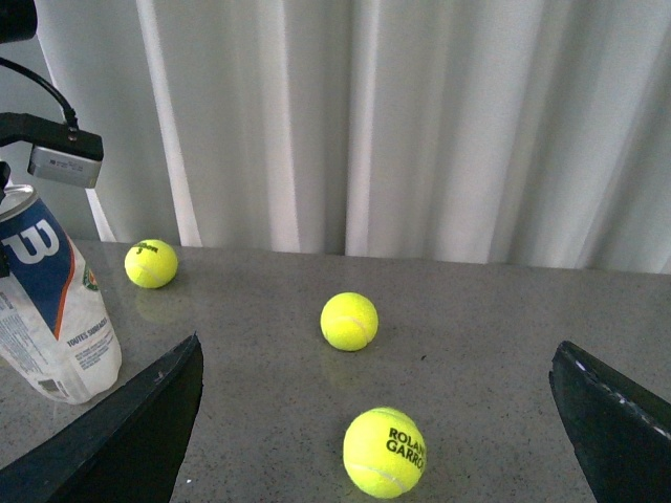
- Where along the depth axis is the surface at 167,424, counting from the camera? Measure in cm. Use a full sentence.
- Measured from the camera, the surface at 167,424 is 8.2 cm away.
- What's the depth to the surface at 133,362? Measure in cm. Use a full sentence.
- The surface at 133,362 lies at roughly 47.7 cm from the camera.
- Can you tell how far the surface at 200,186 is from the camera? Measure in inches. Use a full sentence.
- The distance from the camera to the surface at 200,186 is 25.6 in.
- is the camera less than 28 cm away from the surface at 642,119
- No.
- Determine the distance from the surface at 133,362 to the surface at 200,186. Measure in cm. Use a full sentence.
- The surface at 133,362 and the surface at 200,186 are 28.9 cm apart.
